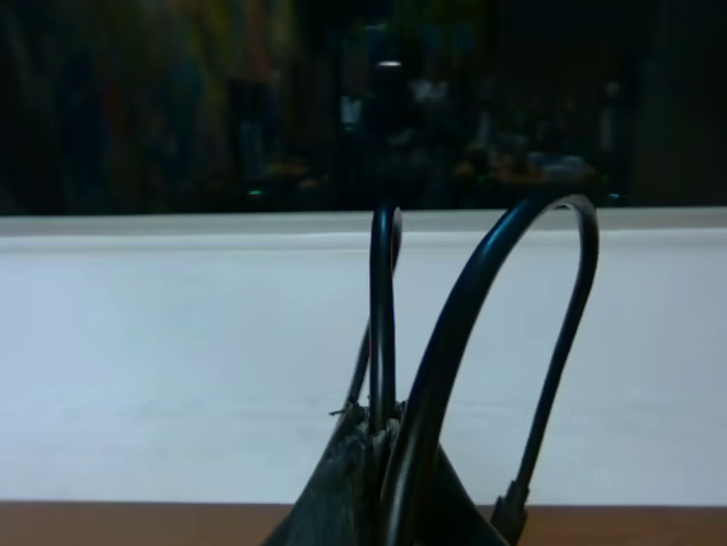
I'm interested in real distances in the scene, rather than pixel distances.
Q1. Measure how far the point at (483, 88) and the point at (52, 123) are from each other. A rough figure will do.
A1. Roughly 76 cm.

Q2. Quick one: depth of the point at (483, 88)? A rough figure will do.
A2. Roughly 81 cm.

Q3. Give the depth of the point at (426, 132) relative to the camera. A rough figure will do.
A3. Roughly 84 cm.

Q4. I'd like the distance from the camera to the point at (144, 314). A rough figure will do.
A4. Roughly 55 cm.

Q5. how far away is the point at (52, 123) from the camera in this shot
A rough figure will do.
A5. Roughly 88 cm.

